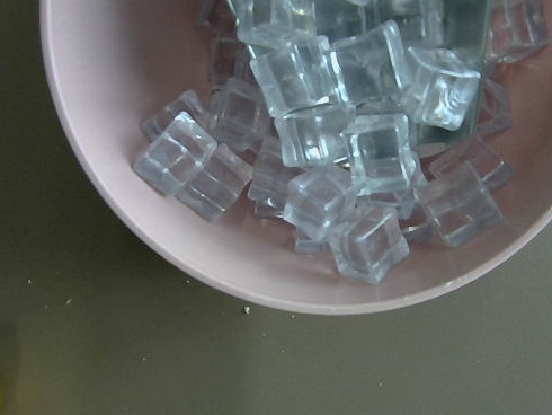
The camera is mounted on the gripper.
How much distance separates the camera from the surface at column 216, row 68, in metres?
0.252 m.
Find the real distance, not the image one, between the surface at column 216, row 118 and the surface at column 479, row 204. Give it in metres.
0.113 m.
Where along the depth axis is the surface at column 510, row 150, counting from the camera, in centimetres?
21.9 cm.
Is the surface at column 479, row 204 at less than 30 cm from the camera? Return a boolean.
True
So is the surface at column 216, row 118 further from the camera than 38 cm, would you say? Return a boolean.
False
